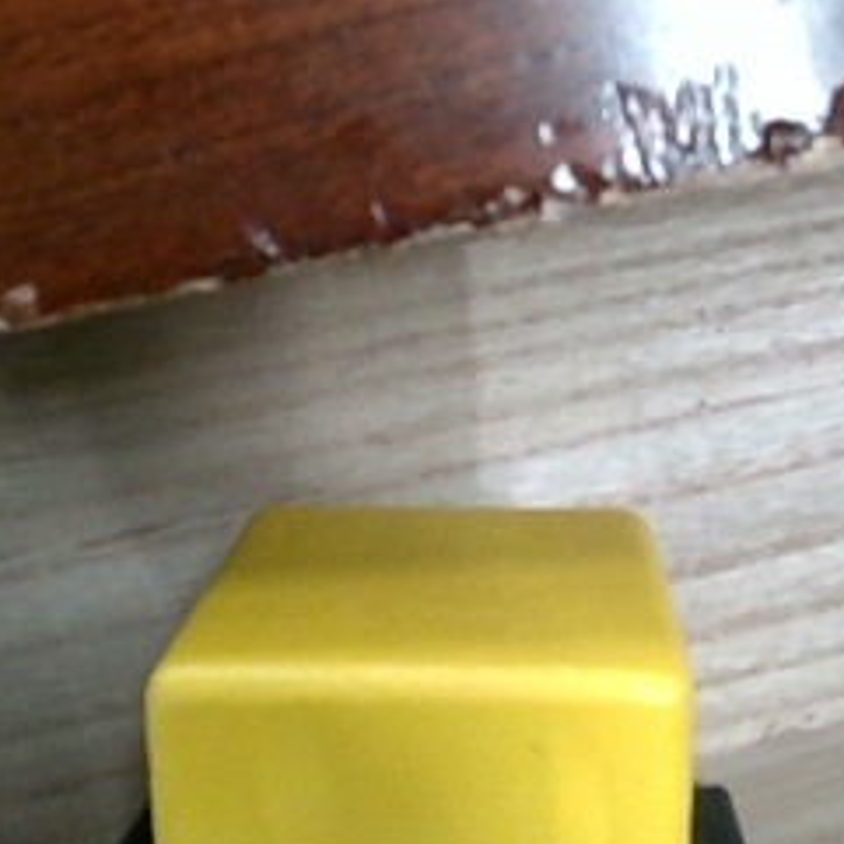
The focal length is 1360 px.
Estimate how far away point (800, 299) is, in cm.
21.3
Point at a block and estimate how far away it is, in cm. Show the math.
Location: (429, 712)
Edge pixels: (155, 824), (688, 824)
Size in pixels = 688 − 155 = 533 px
True size ≈ 4.9 cm
Distance = focal length × true size / size in pixels = 1360 × 4.9 / 533 = 12.5 cm
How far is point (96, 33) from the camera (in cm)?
11.5
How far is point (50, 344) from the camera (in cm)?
20.1
